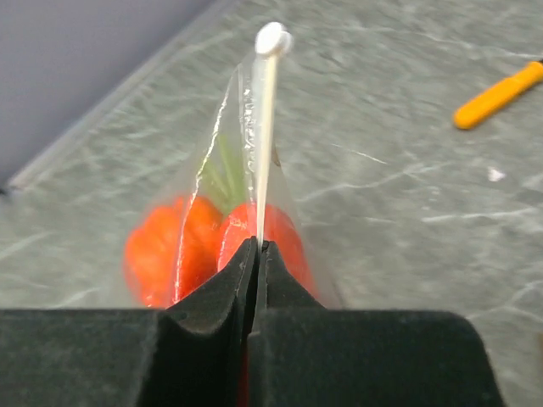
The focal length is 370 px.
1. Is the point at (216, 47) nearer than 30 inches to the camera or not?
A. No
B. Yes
B
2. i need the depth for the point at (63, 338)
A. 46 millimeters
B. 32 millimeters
B
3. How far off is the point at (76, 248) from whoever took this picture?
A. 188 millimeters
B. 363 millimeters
B
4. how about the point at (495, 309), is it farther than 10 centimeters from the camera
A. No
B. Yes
B
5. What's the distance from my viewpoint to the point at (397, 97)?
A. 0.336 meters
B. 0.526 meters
A
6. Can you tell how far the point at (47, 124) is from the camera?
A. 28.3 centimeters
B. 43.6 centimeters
B
